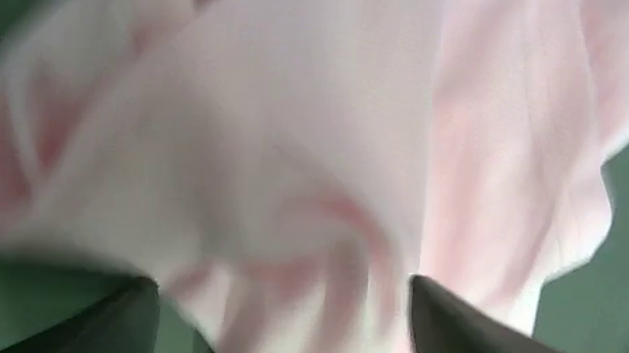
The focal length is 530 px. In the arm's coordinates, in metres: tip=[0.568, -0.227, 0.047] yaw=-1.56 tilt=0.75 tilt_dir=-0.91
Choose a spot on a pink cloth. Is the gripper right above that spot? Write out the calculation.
Pink cloth: at (279, 122)
Going straight down, the gripper lands at: (274, 284)
Error right in the image ≈ 0.001 m
Error up in the image ≈ 0.047 m
Image right, in the arm's axes = (cos(yaw), sin(yaw)) = (cos(-1.56), sin(-1.56)) = (0.011, -1.000)
Image up, in the arm's axes = (-sin(yaw), cos(yaw)) = (1.000, 0.011)
Move = error right × image right + error up × image up = 0.001 × (0.011, -1.000) + 0.047 × (1.000, 0.011) = (0.047, 0.000) m
Goal = tip + move = (0.568, -0.227) + (0.047, 0.000) = (0.615, -0.227) m
Length of the move = √(0.047² + 0.000²) = 0.047 m
Lined up (within 0.02 m)? 0.047 ≥ 0.02, so no
